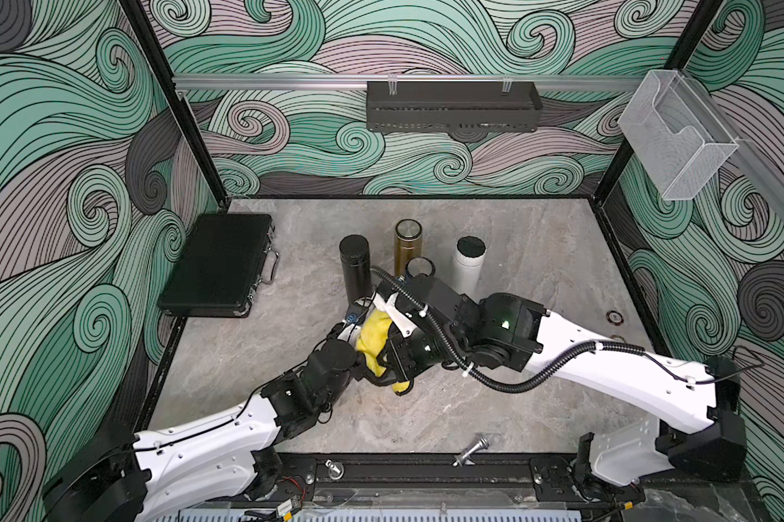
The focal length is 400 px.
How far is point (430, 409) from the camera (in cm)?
83.9
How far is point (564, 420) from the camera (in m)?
0.822
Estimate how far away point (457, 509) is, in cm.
72.4
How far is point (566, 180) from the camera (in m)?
1.244
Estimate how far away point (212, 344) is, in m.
0.929
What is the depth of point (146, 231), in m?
0.914
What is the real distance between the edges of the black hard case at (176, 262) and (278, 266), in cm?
24.9
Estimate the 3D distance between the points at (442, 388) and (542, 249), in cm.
49.7
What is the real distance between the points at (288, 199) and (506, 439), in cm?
88.5
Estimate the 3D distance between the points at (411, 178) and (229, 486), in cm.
88.6
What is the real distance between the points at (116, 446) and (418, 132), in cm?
89.5
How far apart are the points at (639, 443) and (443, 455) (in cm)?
37.3
